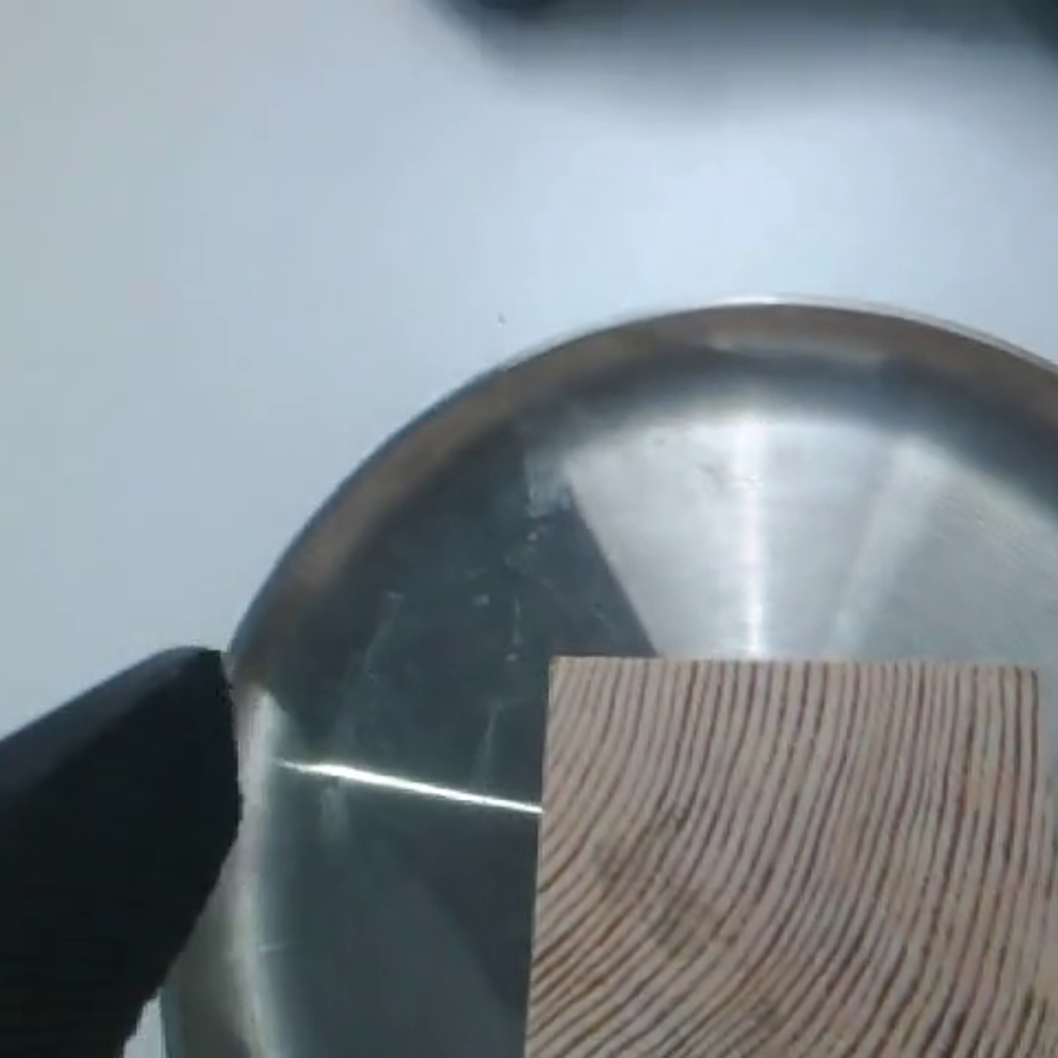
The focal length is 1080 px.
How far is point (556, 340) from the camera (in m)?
0.282
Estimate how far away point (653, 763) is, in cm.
17.2
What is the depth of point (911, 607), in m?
0.253
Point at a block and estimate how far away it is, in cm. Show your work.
Location: (801, 862)
Opposite edges: (538, 858), (1054, 858)
Span in pixels = 1054 - 538 = 516 px
Physical span: about 7.7 cm
Depth = focal length * physical span / span in pixels = 1080 * 7.7 / 516 = 16.1 cm
